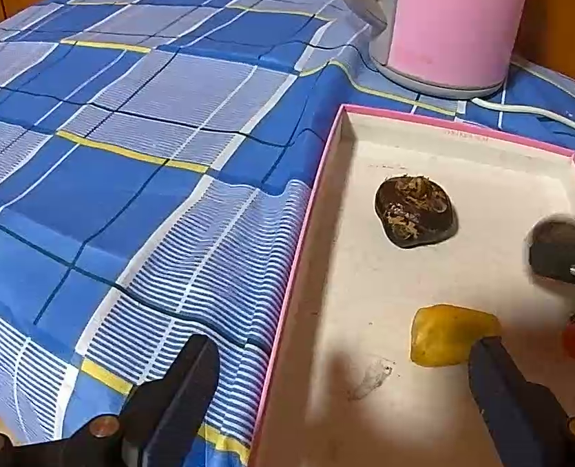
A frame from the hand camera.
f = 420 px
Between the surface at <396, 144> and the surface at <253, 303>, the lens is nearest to the surface at <253, 303>.
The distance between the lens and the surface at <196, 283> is 8.7 inches.
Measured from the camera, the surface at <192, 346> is 4.2 inches away.
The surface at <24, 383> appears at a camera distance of 7.5 inches.
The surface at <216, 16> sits 19.3 inches from the camera.
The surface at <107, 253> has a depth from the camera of 9.3 inches.
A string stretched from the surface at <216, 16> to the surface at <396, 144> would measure 13.3 inches.
